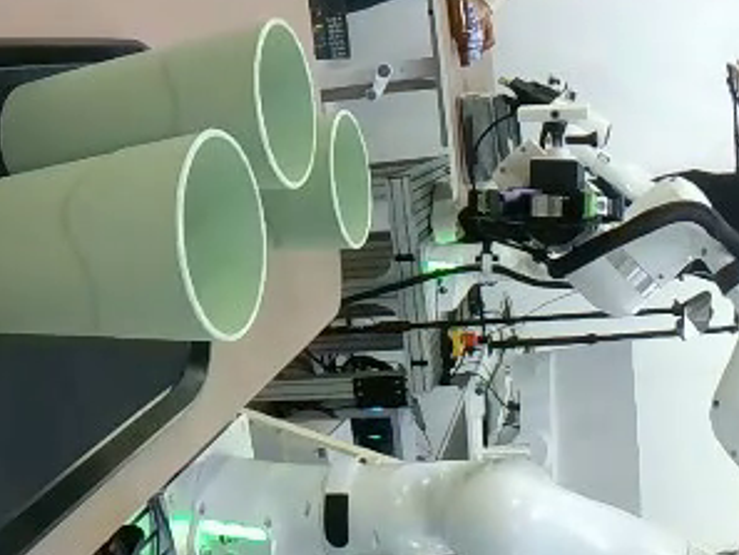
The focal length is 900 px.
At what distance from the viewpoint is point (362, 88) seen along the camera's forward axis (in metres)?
2.284

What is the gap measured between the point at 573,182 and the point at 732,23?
9.201 feet

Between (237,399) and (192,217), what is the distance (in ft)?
1.240

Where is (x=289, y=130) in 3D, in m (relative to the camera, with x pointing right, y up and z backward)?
(-0.043, 0.080, -0.486)

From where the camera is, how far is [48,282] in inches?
13.66

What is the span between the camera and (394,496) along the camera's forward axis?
92.6cm

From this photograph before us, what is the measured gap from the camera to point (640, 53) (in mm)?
3307

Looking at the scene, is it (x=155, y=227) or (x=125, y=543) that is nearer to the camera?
(x=155, y=227)

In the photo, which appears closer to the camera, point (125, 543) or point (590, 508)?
point (125, 543)

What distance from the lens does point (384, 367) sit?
2.584m

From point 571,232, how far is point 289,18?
1.257 feet

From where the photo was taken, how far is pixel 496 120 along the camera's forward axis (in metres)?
2.451

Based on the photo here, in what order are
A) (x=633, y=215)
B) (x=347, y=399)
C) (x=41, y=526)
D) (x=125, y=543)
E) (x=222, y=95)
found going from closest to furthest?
(x=222, y=95) → (x=41, y=526) → (x=125, y=543) → (x=633, y=215) → (x=347, y=399)

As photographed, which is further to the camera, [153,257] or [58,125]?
[58,125]

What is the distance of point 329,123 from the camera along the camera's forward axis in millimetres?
532

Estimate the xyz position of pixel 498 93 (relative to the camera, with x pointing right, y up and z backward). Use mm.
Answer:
(378, 542, -2595)

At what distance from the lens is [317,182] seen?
0.519m

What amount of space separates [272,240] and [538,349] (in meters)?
2.164

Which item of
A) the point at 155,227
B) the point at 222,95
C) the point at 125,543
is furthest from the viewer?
the point at 125,543

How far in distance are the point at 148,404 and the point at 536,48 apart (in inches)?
118.85

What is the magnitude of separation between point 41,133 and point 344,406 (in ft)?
7.183

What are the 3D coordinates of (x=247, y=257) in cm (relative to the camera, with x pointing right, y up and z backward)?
(-5.4, 0.9, -40.2)

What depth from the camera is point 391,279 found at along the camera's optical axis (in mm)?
2361
